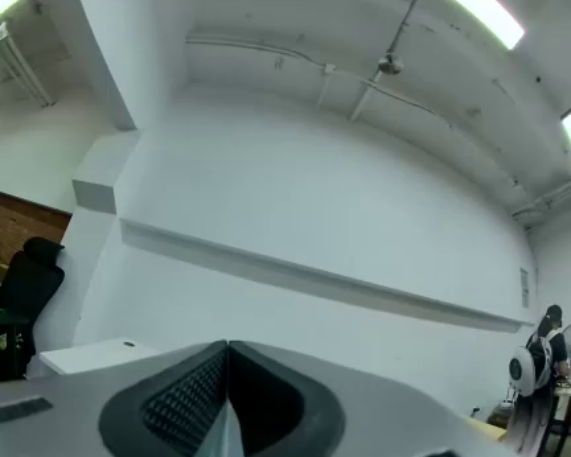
From where the picture was taken, the spot at 224,123 is about 5ft away.
Of the spot at 109,245 and the spot at 394,115, the more remote from the camera is the spot at 394,115.
The range from the camera to the spot at 68,91 is 4ft.
From the look of it, the spot at 329,197 is 5ft from the camera.
The picture puts the spot at 323,214 at a depth of 5ft.
